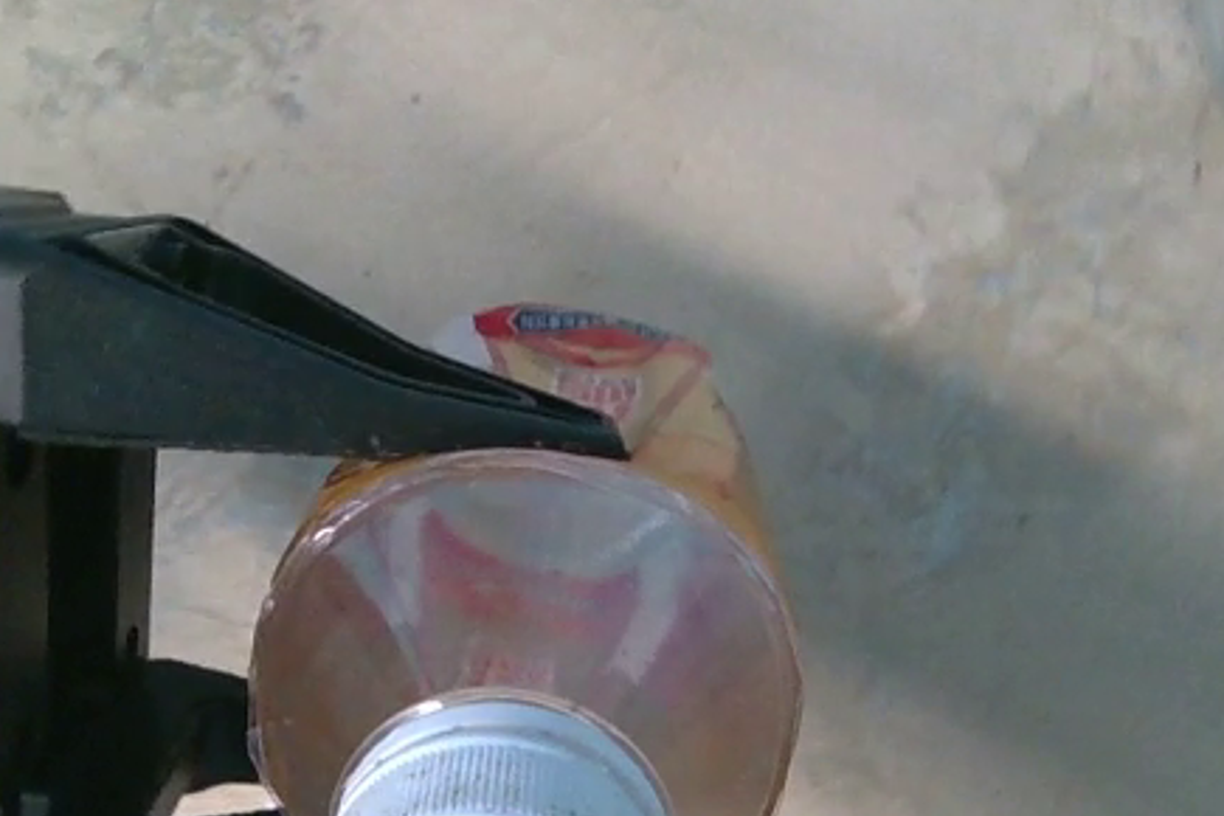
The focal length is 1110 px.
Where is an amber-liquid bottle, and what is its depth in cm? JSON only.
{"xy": [533, 609], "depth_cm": 11.8}
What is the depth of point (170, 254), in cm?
15.4
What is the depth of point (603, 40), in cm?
35.9
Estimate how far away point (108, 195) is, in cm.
39.6
